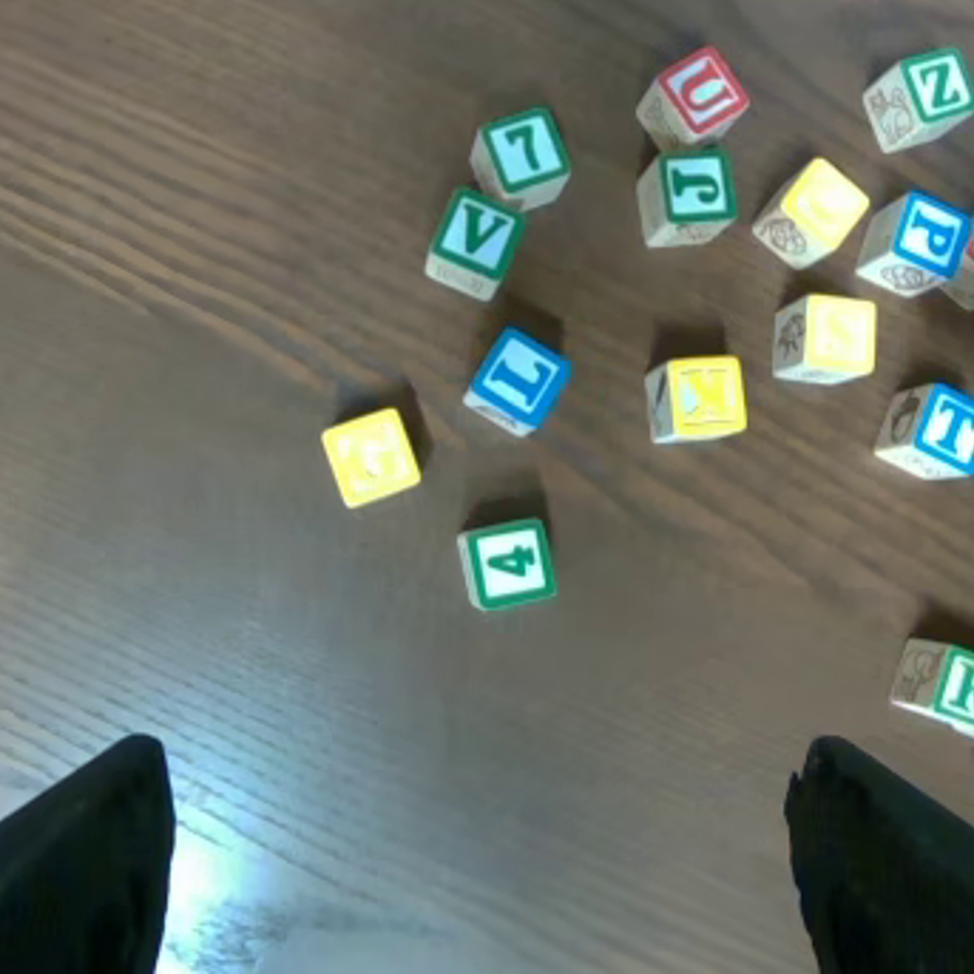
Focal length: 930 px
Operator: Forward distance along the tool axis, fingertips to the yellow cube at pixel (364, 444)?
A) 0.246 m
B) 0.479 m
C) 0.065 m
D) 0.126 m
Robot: A
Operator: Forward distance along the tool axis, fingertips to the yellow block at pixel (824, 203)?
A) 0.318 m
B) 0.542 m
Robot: A
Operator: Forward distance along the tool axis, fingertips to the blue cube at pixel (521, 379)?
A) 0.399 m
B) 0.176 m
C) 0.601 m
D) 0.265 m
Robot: D
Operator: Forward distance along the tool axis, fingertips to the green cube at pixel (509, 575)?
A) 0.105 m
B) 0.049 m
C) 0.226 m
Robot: C
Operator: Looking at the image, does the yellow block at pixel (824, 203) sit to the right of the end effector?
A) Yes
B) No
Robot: A
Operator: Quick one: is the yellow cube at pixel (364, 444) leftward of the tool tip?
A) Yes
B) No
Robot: A
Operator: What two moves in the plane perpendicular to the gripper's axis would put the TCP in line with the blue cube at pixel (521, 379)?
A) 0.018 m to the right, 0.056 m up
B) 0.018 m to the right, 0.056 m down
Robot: B
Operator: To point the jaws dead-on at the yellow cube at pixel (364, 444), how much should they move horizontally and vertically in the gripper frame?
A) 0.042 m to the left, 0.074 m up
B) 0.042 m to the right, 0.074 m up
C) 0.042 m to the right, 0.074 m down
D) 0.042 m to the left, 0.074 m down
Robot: D
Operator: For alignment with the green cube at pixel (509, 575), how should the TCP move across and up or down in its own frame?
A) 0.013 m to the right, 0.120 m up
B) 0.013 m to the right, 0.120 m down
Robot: B
